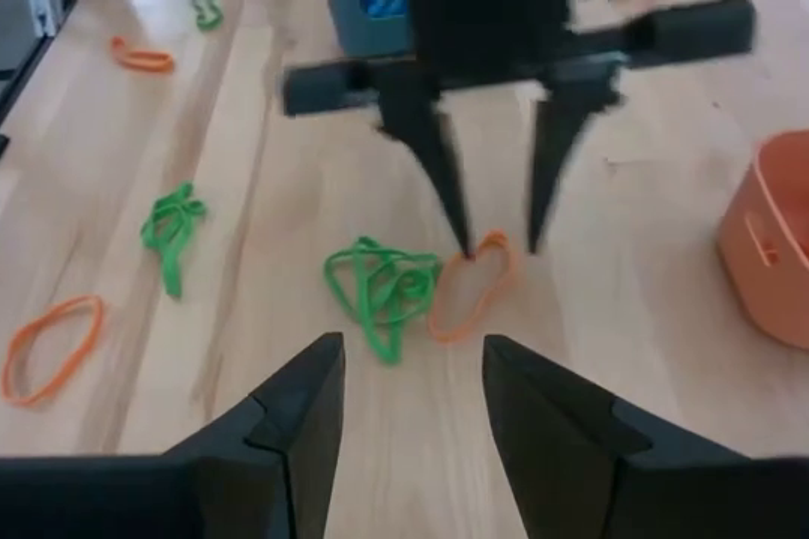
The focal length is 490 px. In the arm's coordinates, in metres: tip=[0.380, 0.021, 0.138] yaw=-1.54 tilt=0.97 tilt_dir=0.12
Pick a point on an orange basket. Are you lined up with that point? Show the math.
Orange basket: at (790, 201)
Going straight down, the gripper lands at: (430, 485)
Gap right in the picture: about 0.206 m
Gap up in the picture: about 0.137 m
Picture right, in the arm's axes = (cos(yaw), sin(yaw)) = (cos(-1.54), sin(-1.54)) = (0.031, -1.000)
Picture up, in the arm's axes = (-sin(yaw), cos(yaw)) = (1.000, 0.031)
Move = gap right * picture right + gap up * picture up = 0.206 * (0.031, -1.000) + 0.137 * (1.000, 0.031) = (0.143, -0.202) m
New position = tip + move = (0.380, 0.021) + (0.143, -0.202) = (0.523, -0.181) m
Distance to move = sqrt(0.143^2 + (-0.202)^2) = 0.247 m
Lined up (within 0.02 m)? 0.247 >= 0.02, so no
